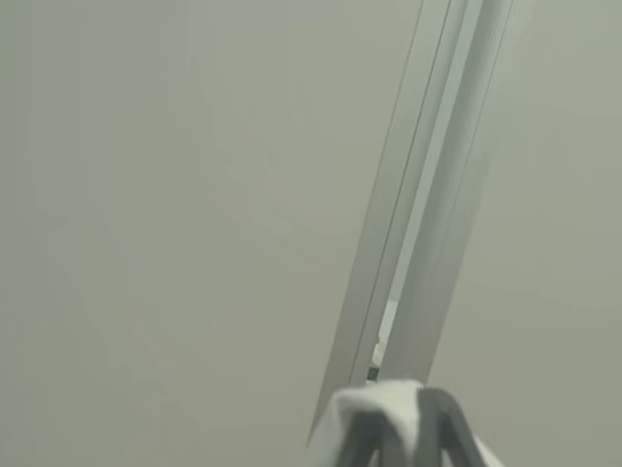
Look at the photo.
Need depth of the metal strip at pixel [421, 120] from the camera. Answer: Estimated at 0.446 m.
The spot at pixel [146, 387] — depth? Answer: It's roughly 0.433 m from the lens.
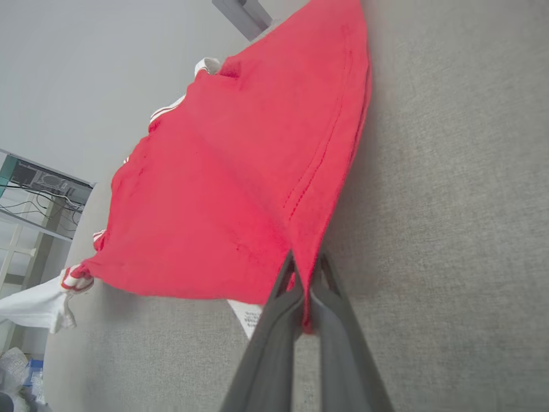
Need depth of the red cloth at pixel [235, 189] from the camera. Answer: Estimated at 0.229 m.
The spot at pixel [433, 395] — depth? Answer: It's roughly 0.112 m from the lens.
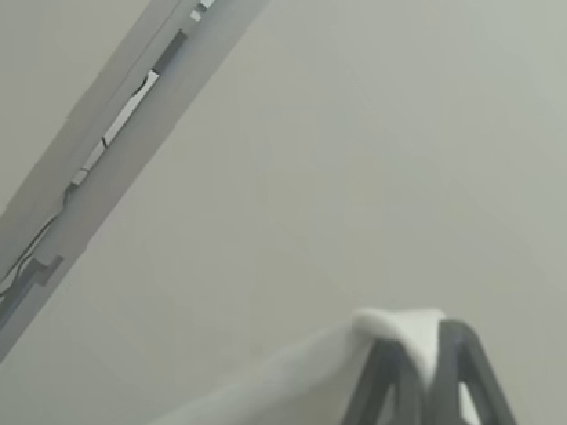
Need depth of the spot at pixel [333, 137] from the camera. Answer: Estimated at 0.713 m.
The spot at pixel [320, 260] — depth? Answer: It's roughly 0.762 m from the lens.
